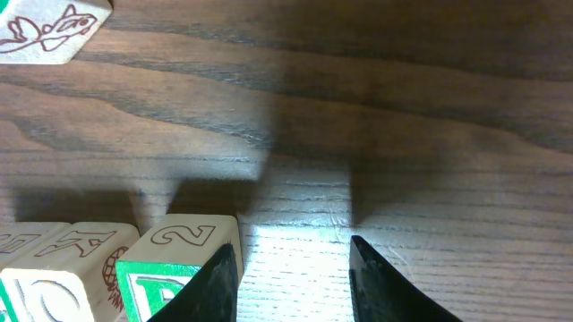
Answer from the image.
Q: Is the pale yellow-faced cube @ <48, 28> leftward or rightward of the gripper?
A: Left.
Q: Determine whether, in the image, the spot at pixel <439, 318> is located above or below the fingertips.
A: Below.
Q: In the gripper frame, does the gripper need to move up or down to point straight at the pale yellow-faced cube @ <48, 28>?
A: Up.
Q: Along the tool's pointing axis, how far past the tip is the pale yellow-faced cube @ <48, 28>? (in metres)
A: 0.017 m.
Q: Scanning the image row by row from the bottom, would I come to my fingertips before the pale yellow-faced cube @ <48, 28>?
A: Yes.
